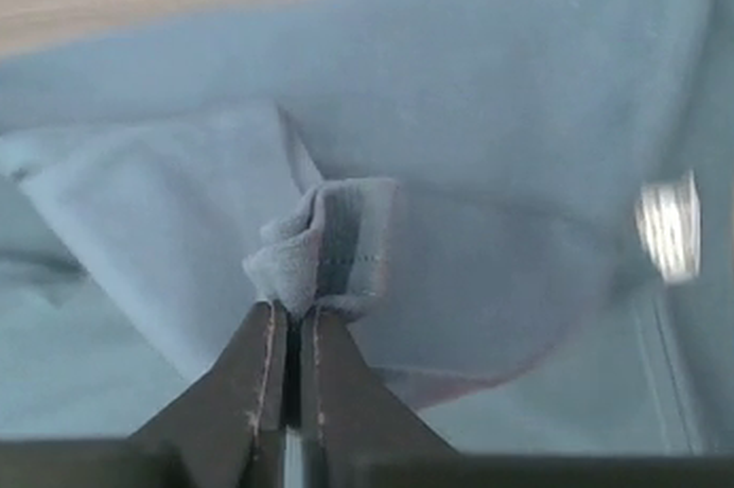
The longest side of the white neck label near 667,230 is approximately 33 mm.
From the viewpoint of this photo, the shirt near 478,124 is 309 mm away.
